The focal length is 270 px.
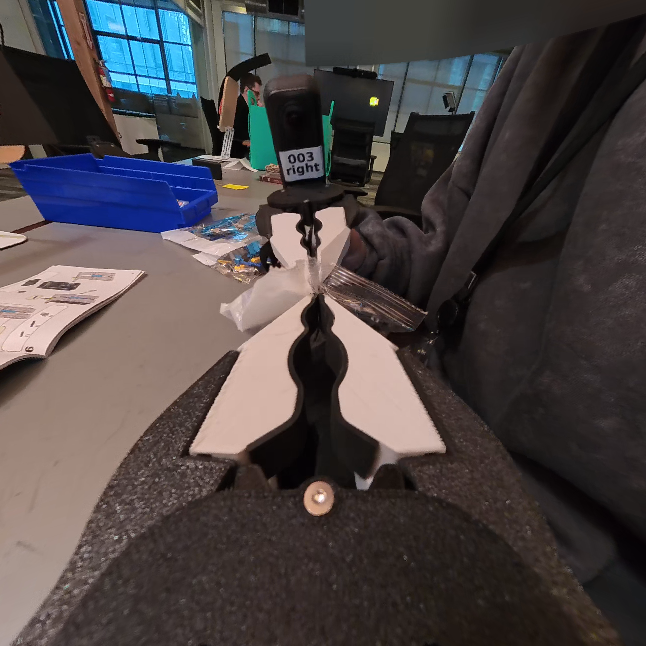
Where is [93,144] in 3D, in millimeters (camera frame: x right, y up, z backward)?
(-626, 487, -739)

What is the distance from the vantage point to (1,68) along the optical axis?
1.380ft

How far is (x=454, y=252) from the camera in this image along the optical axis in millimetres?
280

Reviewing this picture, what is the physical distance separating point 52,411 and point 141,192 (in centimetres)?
43.6

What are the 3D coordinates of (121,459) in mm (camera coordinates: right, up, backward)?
(-146, -99, -196)

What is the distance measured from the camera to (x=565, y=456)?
0.561 ft

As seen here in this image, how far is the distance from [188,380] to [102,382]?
7.3 cm

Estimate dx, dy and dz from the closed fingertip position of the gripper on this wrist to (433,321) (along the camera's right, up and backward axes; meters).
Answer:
(0.127, -0.013, -0.157)

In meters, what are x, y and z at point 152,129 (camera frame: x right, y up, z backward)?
(-2.780, 3.153, -4.413)

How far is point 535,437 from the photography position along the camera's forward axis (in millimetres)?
190

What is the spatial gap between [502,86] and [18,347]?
0.533m

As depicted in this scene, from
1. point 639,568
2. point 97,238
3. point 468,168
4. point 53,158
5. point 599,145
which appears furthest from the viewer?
point 53,158

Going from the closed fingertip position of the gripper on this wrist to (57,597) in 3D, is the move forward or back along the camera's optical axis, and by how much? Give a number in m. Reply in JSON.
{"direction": "back", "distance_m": 0.110}

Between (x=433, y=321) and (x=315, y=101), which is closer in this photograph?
(x=315, y=101)

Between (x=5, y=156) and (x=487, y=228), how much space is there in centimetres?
67.2

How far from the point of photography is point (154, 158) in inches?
47.96

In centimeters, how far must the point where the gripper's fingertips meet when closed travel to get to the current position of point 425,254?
23.8

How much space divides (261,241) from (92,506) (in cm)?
43.1

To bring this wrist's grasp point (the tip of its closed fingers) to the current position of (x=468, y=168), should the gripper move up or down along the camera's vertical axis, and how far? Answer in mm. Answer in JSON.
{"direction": "up", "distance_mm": 157}

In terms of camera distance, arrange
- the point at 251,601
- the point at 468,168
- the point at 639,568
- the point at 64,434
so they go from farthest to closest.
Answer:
1. the point at 468,168
2. the point at 64,434
3. the point at 639,568
4. the point at 251,601

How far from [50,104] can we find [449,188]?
6.056ft

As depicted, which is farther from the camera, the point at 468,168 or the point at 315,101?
the point at 468,168

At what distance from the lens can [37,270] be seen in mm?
389

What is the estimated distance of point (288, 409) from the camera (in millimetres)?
73

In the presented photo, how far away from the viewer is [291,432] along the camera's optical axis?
0.069 m

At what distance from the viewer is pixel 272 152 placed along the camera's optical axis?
1361 mm

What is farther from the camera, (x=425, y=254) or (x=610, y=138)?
(x=425, y=254)
